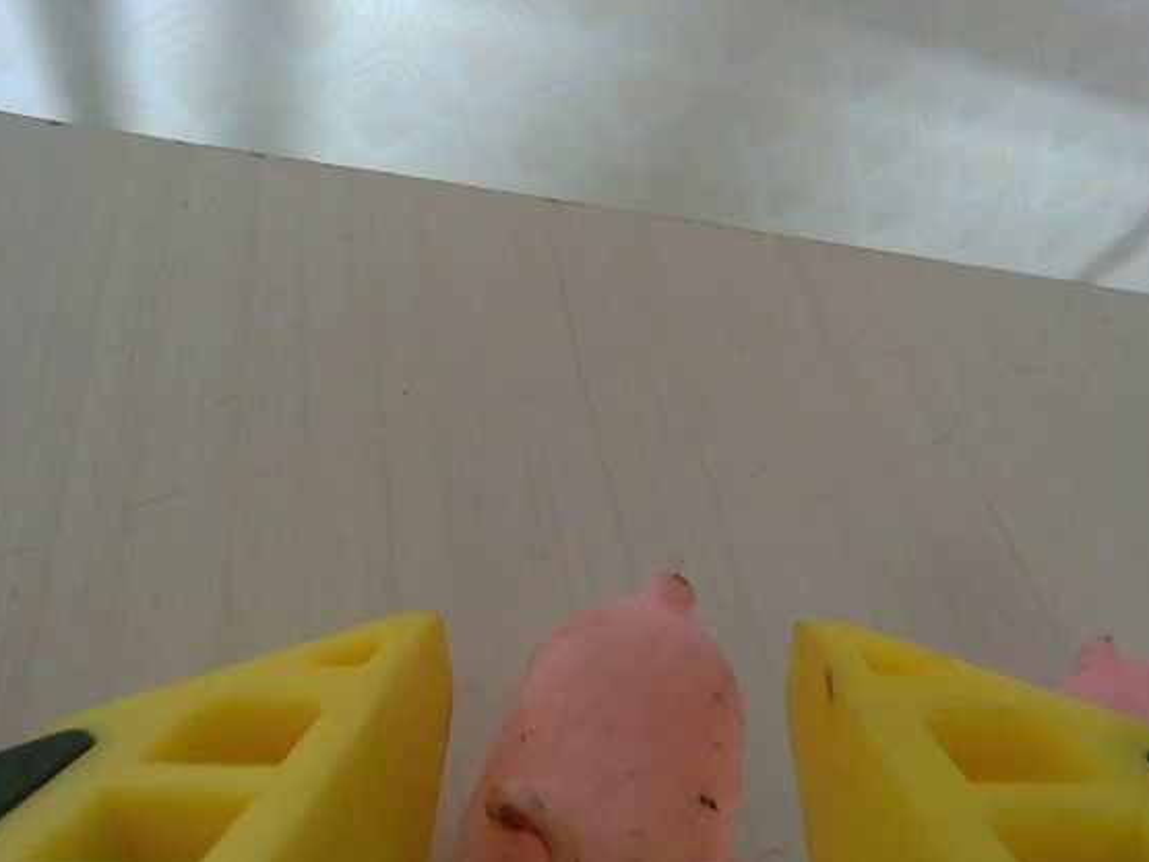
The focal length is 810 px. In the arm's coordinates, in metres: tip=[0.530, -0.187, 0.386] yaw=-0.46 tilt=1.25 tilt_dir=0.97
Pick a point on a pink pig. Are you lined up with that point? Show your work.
Pink pig: pixel (606, 798)
Going straight down, the gripper lands at: (623, 660)
Offset right in the image: about -0.003 m
Offset up in the image: about -0.016 m
Image right, in the arm's axes = (cos(yaw), sin(yaw)) = (cos(-0.46), sin(-0.46)) = (0.896, -0.444)
Image up, in the arm's axes = (-sin(yaw), cos(yaw)) = (0.444, 0.896)
Move = offset right * image right + offset up * image up = -0.003 * (0.896, -0.444) + (-0.016) * (0.444, 0.896) = (-0.010, -0.013) m
Goal = tip + move = (0.530, -0.187) + (-0.010, -0.013) = (0.520, -0.200) m
Distance to move = sqrt((-0.010)^2 + (-0.013)^2) = 0.016 m
Lined up (within 0.02 m)? 0.016 < 0.02, so yes
